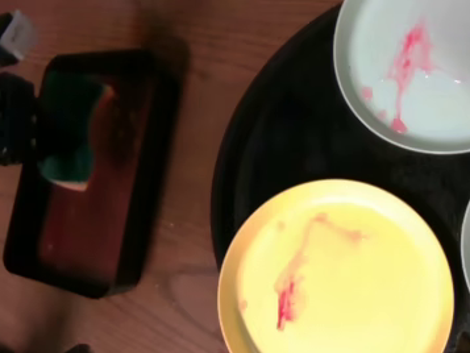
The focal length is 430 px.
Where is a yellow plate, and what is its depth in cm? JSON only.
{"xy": [336, 297], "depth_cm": 35.4}
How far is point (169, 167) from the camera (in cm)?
46.9
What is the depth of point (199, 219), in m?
0.441
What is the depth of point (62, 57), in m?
0.514
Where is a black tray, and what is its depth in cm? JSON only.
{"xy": [298, 141], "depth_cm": 39.8}
